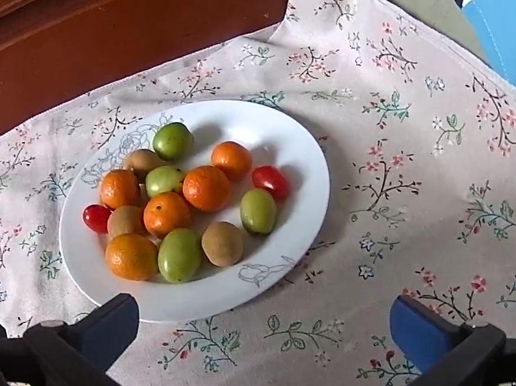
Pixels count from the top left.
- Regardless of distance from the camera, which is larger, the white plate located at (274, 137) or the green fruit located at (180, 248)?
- The white plate.
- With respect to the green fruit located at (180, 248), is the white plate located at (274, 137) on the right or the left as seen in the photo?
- Right.
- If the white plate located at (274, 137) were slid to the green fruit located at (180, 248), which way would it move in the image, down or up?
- Down.
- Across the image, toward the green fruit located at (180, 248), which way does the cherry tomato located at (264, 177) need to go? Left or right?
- Left.
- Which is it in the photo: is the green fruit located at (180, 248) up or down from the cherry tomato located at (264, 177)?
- Down.
